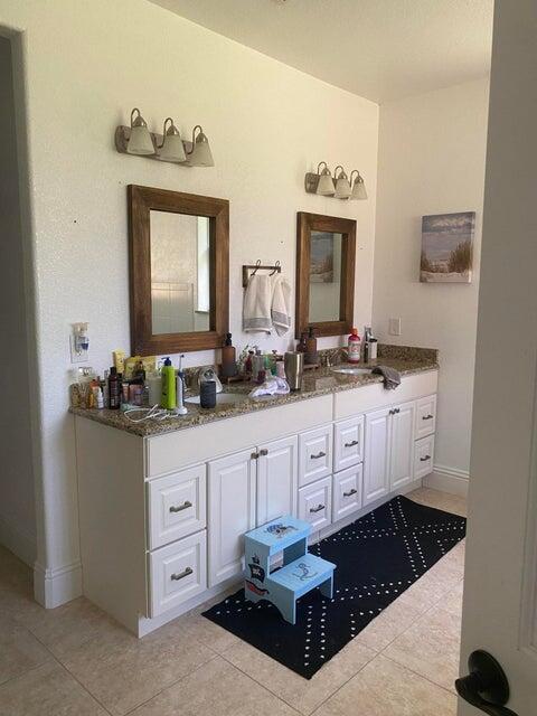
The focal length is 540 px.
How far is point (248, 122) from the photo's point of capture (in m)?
3.04

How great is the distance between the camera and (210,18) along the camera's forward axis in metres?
2.65

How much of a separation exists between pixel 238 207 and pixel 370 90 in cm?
138

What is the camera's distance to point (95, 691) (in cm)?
195

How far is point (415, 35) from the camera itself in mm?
2814

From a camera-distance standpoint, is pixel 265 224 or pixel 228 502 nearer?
pixel 228 502

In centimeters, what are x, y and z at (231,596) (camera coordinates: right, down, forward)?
(-18, 112, 255)

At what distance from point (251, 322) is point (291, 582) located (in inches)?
56.4

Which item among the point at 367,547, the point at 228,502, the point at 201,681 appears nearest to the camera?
the point at 201,681

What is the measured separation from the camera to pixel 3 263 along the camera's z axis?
104 inches

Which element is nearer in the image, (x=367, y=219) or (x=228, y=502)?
(x=228, y=502)

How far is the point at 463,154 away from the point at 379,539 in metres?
2.49

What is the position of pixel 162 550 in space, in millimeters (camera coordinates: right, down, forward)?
(-431, 787, 2211)

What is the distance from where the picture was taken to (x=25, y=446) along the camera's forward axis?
8.95 feet

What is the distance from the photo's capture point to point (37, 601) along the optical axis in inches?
97.8

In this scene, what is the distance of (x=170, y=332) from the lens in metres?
2.79

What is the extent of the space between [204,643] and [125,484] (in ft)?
2.38

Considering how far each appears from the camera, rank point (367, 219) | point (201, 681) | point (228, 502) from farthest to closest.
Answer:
point (367, 219)
point (228, 502)
point (201, 681)

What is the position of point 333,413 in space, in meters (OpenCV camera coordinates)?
(0.36, 0.31, 3.01)

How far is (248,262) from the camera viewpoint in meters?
3.15

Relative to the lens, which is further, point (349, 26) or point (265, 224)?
point (265, 224)

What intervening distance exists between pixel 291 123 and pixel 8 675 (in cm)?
311

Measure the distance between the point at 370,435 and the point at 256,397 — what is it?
0.97m
